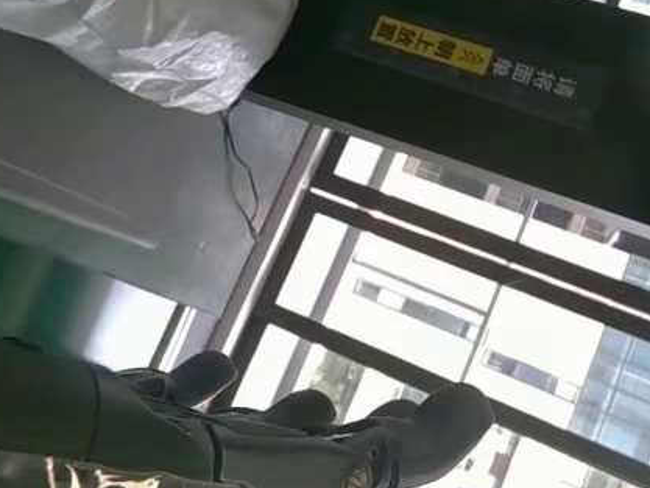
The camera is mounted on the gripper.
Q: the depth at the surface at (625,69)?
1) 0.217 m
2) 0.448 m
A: 2) 0.448 m
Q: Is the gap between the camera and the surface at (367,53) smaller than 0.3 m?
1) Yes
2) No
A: 2) No
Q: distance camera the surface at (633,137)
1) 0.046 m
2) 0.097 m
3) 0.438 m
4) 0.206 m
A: 3) 0.438 m
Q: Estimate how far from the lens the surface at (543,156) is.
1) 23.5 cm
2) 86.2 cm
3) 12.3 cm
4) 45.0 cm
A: 4) 45.0 cm
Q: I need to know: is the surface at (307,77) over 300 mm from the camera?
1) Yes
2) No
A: 1) Yes
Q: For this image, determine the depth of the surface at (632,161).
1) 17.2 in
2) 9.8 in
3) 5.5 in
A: 1) 17.2 in
